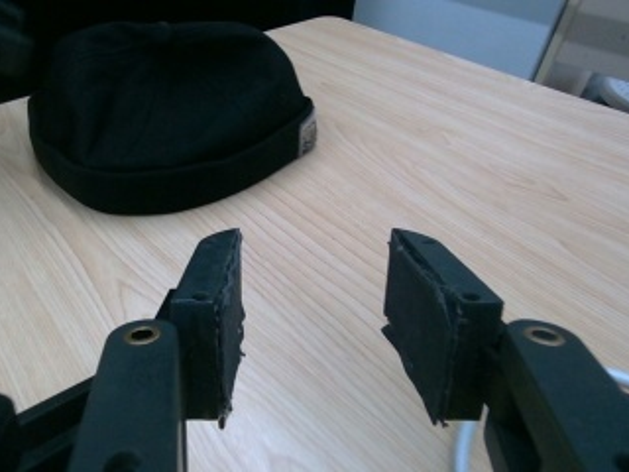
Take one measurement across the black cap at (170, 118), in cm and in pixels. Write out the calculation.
True size ≈ 20.7 cm
Opposite edges: (30, 118), (313, 118)
Size in the image = 313 − 30 = 283 px
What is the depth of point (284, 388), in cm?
19.9
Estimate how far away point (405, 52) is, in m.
0.523
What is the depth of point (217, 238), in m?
0.097
